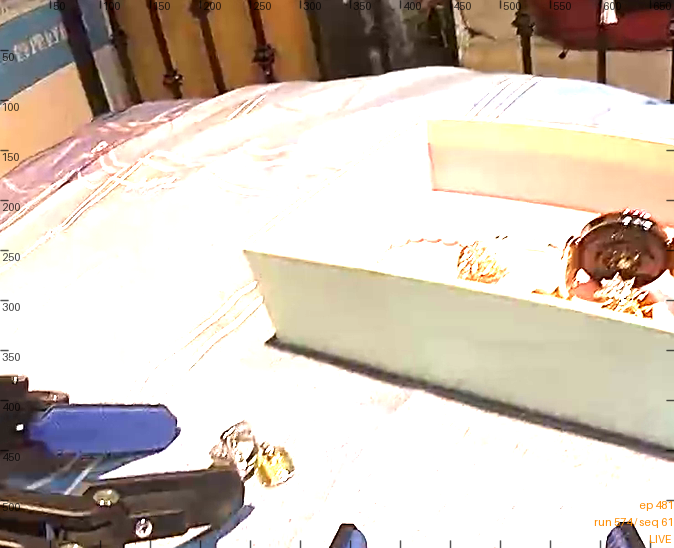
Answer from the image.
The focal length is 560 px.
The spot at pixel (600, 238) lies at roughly 206 mm from the camera.
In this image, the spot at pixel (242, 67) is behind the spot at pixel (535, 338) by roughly 833 mm.
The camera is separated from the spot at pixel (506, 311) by 158 mm.
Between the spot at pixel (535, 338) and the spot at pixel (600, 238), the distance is 75 mm.
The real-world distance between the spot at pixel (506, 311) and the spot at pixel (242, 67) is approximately 951 mm.
